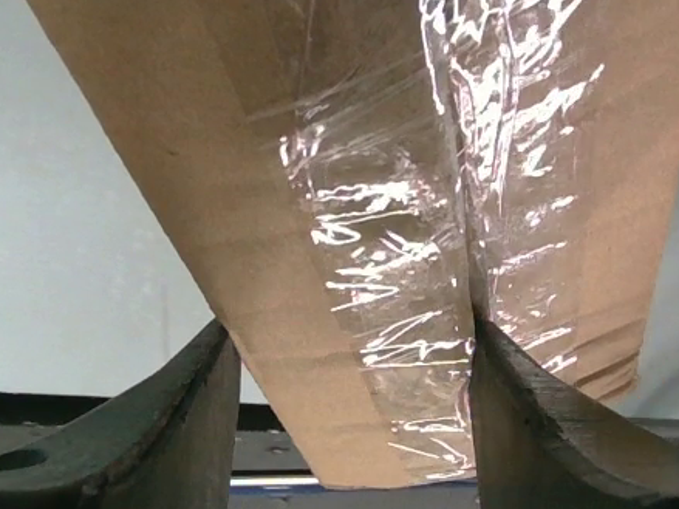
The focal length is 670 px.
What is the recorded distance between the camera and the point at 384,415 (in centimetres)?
15.7

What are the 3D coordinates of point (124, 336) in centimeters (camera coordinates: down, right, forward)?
(3.6, -9.3, 29.4)

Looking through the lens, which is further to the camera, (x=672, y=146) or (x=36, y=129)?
(x=36, y=129)

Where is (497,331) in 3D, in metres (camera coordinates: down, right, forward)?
(0.015, 0.031, 0.131)

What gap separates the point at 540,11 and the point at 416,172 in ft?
0.102

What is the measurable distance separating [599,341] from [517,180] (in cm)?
6.2

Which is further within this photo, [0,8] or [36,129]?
[36,129]

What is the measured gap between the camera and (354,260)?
0.122m

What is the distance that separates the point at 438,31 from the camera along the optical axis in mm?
96

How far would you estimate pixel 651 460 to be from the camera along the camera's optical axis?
7.1cm

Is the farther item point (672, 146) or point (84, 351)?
point (84, 351)

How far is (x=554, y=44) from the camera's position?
10.2cm

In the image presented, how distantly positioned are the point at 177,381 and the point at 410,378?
0.194 ft

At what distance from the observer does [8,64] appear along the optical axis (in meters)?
0.201

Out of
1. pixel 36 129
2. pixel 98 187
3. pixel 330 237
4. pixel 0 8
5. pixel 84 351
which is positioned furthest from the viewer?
pixel 84 351

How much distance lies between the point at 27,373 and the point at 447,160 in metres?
0.246

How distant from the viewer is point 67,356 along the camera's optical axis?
11.47 inches

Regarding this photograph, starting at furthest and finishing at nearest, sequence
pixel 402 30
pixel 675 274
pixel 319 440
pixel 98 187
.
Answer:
pixel 675 274 → pixel 98 187 → pixel 319 440 → pixel 402 30

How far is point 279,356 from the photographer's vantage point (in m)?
0.140

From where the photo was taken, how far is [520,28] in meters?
0.099

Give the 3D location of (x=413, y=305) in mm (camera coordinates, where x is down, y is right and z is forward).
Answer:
(10, 15, 131)

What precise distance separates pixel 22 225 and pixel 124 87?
0.166 m

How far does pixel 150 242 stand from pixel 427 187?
174mm
